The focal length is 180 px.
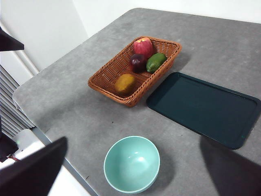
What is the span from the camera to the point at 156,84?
59.2 centimetres

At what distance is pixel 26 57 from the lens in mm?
1360

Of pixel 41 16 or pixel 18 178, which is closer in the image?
pixel 18 178

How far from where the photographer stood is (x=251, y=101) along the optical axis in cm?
46.8

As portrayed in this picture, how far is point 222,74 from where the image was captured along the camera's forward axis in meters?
0.555

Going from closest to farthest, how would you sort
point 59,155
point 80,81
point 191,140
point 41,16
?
point 59,155, point 191,140, point 80,81, point 41,16

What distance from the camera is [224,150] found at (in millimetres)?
98

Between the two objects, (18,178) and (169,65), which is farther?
(169,65)

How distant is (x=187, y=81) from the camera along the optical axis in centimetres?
56.5

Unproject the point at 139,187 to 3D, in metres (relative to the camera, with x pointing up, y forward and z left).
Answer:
(-0.183, 0.376, -0.011)

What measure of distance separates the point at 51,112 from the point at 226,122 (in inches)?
20.86

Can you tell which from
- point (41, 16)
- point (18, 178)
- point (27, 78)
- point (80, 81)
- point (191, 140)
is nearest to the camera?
point (18, 178)

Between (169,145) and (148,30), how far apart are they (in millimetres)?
566

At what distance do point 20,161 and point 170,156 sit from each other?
38.2 cm

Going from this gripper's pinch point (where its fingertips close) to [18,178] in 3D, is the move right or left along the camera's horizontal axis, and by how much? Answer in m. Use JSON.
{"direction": "left", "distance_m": 0.050}

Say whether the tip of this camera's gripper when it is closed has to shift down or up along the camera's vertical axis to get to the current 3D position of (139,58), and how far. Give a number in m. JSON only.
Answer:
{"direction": "up", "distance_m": 0.155}

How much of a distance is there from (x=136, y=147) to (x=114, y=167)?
64mm

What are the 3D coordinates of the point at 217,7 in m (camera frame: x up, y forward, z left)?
(0.361, 0.744, -0.339)

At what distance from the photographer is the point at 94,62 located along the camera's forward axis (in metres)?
0.762

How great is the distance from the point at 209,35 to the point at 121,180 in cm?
60.0

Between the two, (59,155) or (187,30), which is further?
(187,30)

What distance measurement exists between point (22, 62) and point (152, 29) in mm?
1050

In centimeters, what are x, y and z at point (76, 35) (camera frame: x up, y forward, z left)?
(51.8, 153.8, 47.4)

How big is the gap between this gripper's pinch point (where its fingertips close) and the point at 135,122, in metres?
0.391

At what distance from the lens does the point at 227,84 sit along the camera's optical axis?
0.525 meters

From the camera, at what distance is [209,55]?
0.628 m

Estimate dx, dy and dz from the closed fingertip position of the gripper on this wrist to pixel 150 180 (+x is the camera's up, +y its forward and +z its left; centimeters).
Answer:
(-13.7, 24.7, -3.2)
